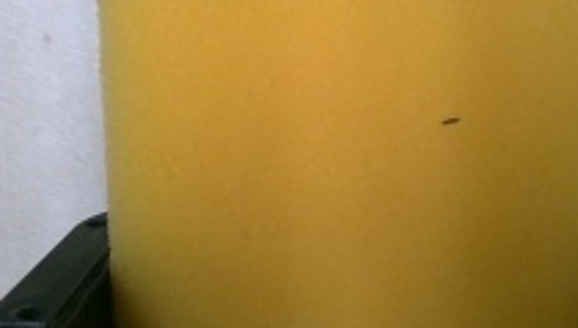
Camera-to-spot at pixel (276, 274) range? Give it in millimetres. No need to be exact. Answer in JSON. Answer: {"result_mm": 63}
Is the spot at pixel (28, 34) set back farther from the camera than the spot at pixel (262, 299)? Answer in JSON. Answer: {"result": true}
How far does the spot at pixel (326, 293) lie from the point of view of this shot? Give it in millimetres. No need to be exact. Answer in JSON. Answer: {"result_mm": 63}
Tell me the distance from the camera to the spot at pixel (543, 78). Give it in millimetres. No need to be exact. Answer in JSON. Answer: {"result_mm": 61}
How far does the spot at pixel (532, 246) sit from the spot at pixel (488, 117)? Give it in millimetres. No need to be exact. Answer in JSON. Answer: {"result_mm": 15}
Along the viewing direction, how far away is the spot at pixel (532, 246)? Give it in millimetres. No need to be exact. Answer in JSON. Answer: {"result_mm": 63}
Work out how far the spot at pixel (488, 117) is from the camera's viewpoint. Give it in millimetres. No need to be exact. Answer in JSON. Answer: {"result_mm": 61}
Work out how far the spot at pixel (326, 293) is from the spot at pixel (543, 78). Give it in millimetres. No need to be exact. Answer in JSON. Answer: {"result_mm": 32}
